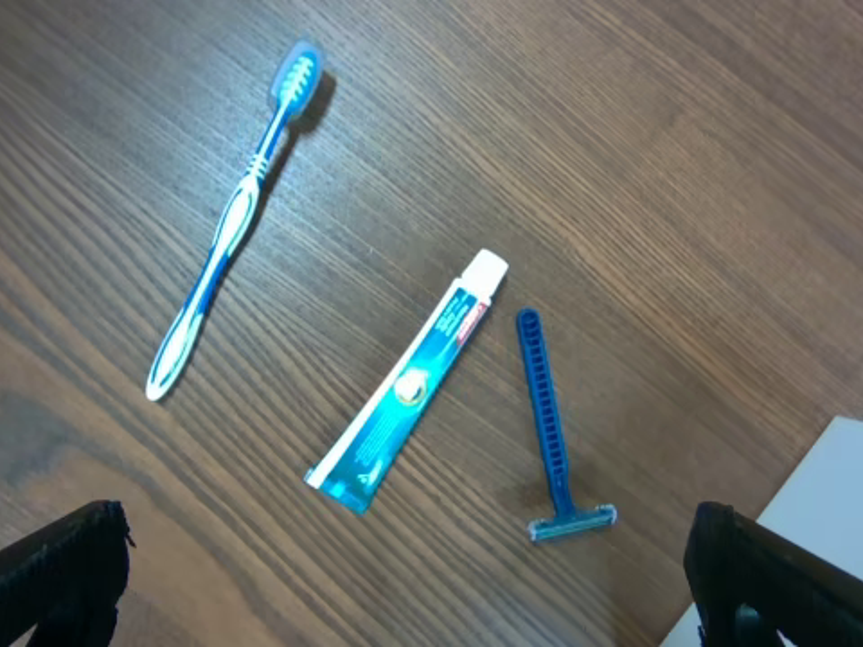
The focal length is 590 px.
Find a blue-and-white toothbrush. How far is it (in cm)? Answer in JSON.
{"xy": [295, 79], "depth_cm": 27.4}
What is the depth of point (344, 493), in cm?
29.0
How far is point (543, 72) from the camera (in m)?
0.30
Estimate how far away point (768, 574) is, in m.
0.07
